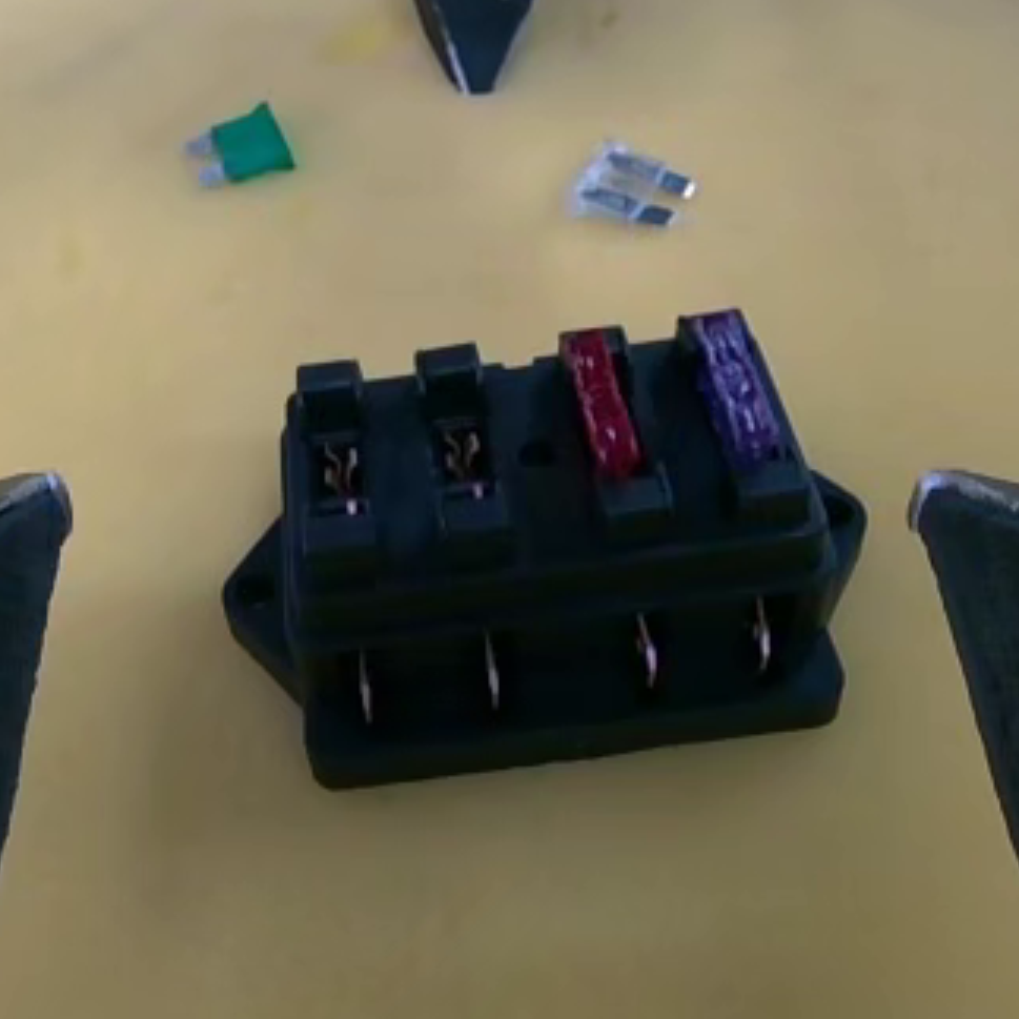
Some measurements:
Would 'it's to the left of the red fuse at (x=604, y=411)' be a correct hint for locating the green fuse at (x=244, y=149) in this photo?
yes

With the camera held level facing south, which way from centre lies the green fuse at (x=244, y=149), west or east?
east

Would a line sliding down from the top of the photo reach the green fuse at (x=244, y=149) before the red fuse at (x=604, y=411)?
yes

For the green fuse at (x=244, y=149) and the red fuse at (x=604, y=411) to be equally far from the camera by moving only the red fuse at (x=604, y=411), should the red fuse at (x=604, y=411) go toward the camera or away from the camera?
away from the camera

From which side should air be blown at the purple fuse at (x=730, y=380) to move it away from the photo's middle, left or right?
left

